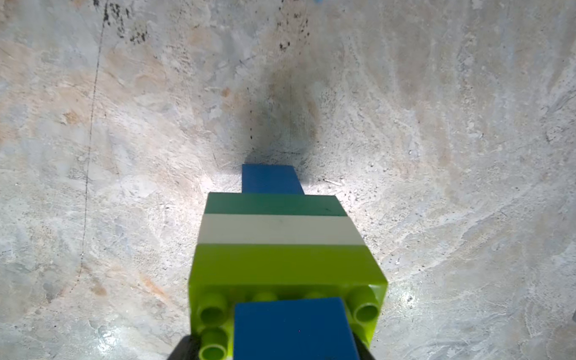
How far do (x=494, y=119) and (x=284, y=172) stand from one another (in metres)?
0.124

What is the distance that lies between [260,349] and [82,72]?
0.538 feet

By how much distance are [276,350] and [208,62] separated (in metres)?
0.135

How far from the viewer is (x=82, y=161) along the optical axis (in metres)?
0.168

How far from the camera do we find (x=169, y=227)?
0.619ft

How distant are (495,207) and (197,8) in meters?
0.211

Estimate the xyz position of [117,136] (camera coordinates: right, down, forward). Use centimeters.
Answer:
(-10.3, -2.4, 16.4)

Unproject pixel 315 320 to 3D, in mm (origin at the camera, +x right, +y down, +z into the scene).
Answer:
(7, 35, 77)

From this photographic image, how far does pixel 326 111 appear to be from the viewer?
167mm

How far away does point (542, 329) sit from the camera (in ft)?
0.790

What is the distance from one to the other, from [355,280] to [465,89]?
0.436 feet

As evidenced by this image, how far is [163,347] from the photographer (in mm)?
231

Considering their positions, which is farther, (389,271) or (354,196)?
(389,271)

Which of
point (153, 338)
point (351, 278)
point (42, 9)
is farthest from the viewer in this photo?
point (153, 338)

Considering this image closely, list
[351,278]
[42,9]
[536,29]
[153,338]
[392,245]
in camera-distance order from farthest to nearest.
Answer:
[153,338]
[392,245]
[536,29]
[42,9]
[351,278]

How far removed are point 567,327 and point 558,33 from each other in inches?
8.33

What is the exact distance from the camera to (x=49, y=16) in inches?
5.48

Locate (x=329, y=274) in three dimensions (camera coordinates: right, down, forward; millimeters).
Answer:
(13, 28, 91)

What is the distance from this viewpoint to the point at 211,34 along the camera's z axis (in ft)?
0.486

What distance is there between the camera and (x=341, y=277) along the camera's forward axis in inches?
3.58

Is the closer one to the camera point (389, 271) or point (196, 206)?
point (196, 206)

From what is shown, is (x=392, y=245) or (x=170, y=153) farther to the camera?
(x=392, y=245)

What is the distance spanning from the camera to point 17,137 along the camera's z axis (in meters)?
0.160
